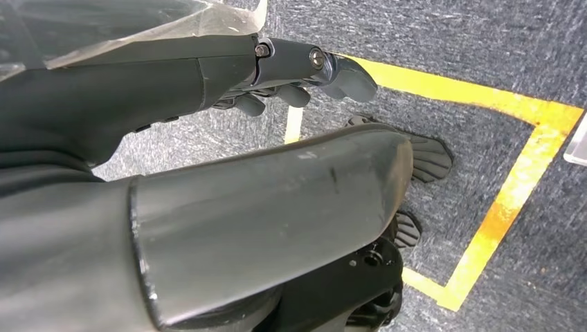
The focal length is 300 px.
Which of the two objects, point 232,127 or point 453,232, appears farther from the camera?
point 232,127

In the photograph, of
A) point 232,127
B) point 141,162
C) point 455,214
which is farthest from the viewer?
point 141,162

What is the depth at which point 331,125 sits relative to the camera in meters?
0.679

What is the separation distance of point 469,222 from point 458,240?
0.158ft

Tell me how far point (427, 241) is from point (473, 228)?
98 mm

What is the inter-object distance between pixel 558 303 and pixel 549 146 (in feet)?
0.938

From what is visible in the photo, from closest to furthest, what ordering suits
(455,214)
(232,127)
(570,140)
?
1. (570,140)
2. (455,214)
3. (232,127)

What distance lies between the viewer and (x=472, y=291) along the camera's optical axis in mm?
601

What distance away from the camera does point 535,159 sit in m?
0.466

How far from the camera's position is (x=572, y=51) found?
0.405 m

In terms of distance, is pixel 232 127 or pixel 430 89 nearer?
pixel 430 89

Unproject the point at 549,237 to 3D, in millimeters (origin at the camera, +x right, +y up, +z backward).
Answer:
(424, -123, -490)

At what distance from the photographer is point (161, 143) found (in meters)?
1.159

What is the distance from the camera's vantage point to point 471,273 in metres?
0.590

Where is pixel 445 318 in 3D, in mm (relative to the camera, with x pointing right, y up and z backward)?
(336, -344, -657)

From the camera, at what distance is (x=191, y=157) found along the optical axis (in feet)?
3.539

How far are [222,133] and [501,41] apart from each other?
0.728 meters

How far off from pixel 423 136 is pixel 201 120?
69.1 centimetres

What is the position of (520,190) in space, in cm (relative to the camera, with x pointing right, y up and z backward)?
(37.7, -4.5, -49.3)

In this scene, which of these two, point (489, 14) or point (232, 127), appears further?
point (232, 127)

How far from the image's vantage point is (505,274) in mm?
550

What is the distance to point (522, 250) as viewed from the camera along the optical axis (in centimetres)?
52.1

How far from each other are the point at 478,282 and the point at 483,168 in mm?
242
